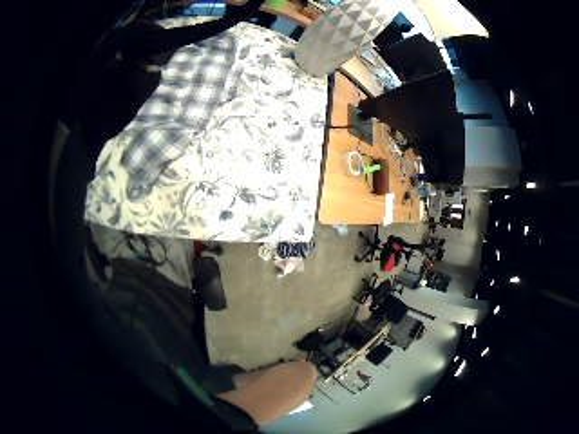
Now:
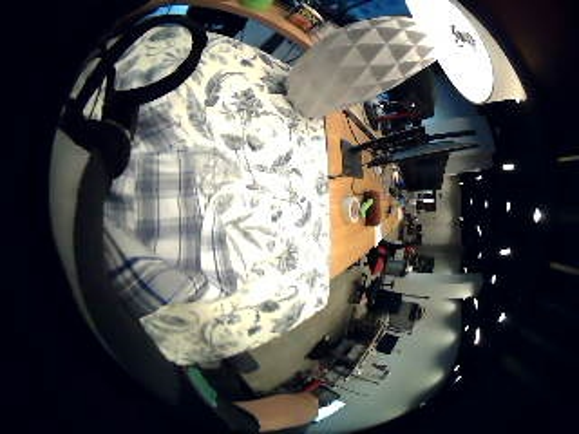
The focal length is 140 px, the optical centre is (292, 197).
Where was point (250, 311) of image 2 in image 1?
[230, 190]
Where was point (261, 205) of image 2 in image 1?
[261, 113]
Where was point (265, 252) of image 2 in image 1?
[256, 145]
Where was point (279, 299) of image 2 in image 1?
[257, 193]
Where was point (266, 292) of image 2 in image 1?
[249, 179]
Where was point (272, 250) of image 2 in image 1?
[262, 146]
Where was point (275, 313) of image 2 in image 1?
[251, 208]
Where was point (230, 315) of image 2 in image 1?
[212, 184]
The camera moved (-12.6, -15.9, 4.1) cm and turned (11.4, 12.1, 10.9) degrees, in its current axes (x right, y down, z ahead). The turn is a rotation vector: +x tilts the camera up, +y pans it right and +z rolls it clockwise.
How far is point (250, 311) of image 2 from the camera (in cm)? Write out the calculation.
In image 1: (230, 190)
Lens distortion: too large to triangulate
Depth ≈ 23.0 cm
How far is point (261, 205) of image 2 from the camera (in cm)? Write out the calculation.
In image 1: (261, 113)
Lens distortion: too large to triangulate
Depth ≈ 30.1 cm
